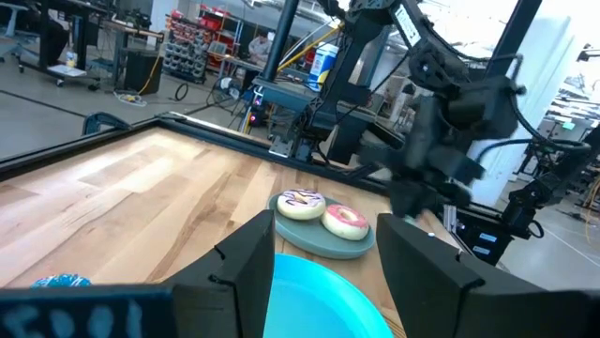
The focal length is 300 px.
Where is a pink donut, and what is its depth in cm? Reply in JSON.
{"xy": [346, 221], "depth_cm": 48.4}
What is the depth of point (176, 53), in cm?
423.8
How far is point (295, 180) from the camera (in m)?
0.681
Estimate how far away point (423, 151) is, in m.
0.409
